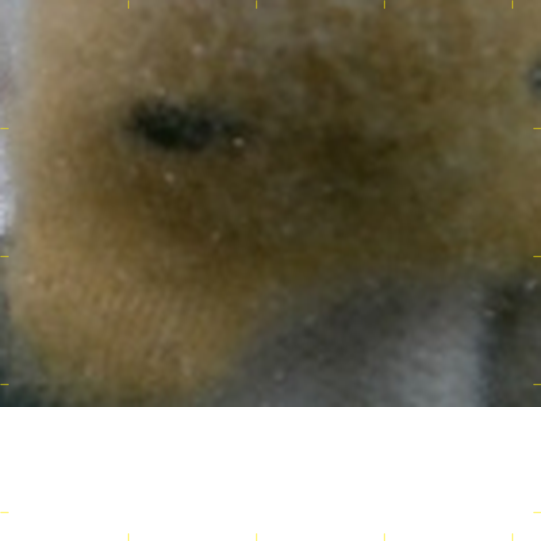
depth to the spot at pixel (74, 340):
6cm
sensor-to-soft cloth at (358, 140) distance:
6cm
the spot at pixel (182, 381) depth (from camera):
6cm
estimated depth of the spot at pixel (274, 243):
6cm
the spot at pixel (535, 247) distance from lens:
6cm
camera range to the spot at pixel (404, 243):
6cm
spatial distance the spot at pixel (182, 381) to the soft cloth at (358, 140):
2cm
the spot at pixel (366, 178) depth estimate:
6cm
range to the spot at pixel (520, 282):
7cm
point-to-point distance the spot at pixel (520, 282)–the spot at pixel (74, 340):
3cm
